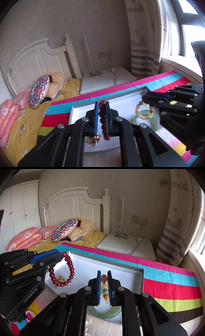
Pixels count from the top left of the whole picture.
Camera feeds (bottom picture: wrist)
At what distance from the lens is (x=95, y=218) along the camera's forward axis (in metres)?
0.944

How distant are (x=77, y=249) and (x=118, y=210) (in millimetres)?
721

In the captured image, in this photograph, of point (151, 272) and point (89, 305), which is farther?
point (151, 272)

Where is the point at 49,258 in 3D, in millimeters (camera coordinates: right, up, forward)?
(-83, -6, 103)

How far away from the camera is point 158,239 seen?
786mm

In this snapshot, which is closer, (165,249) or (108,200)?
(165,249)

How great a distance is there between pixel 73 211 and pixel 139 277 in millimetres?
1192

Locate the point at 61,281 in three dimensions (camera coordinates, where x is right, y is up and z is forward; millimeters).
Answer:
(-127, -83, 210)

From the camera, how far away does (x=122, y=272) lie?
0.817ft

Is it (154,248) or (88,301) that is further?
(154,248)

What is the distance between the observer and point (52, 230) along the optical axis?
3.507ft

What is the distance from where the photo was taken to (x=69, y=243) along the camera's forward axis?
431 mm

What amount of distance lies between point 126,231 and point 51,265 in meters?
0.936

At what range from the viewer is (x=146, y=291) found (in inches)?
7.29

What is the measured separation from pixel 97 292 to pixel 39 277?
0.250 feet

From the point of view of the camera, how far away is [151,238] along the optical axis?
823mm

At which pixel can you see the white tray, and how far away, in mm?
(89, 268), 270 mm

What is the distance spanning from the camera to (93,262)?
284mm
